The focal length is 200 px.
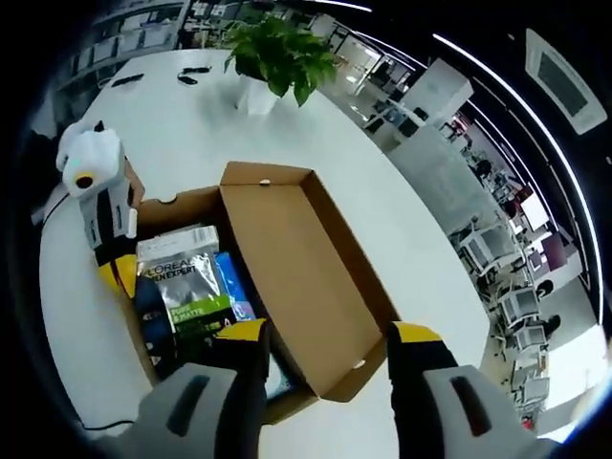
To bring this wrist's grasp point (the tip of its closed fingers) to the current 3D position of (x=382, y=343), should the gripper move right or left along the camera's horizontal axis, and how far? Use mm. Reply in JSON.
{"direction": "right", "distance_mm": 78}

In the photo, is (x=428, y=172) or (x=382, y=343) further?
(x=428, y=172)

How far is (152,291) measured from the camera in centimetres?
16.2

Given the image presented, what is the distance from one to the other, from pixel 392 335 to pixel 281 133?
585mm

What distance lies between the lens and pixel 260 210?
0.27m

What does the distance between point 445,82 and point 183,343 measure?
5441 millimetres

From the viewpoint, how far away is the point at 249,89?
44.0 cm

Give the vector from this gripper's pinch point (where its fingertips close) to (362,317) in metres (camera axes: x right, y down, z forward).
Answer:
(0.051, 0.067, 0.145)

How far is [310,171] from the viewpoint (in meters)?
0.34

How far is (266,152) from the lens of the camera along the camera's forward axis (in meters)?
0.46

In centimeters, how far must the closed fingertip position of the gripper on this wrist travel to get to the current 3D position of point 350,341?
14.2

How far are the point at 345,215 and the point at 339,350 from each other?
31.5 cm

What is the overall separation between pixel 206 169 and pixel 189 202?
0.16 metres

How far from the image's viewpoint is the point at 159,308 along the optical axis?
0.16 meters

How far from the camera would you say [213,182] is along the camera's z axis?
347mm

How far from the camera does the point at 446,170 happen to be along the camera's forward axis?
2.301ft

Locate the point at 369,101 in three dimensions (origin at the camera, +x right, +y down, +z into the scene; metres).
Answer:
(1.238, -3.314, 4.158)

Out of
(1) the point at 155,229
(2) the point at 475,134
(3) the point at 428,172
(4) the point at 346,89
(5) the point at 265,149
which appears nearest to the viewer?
(1) the point at 155,229

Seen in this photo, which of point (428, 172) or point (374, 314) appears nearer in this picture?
point (374, 314)

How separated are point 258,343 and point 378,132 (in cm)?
387.9

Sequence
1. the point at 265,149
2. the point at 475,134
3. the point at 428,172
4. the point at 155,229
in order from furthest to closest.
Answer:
the point at 475,134
the point at 428,172
the point at 265,149
the point at 155,229

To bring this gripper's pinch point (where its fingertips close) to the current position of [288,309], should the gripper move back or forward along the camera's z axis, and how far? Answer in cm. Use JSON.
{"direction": "forward", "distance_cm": 8.4}

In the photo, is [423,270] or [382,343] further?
[423,270]

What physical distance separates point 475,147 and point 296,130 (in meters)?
5.11

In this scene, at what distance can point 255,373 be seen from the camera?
6.0 cm

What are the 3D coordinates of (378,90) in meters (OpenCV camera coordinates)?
(1.566, -3.881, 4.267)

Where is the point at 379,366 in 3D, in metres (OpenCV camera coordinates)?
(0.069, 0.154, 0.191)
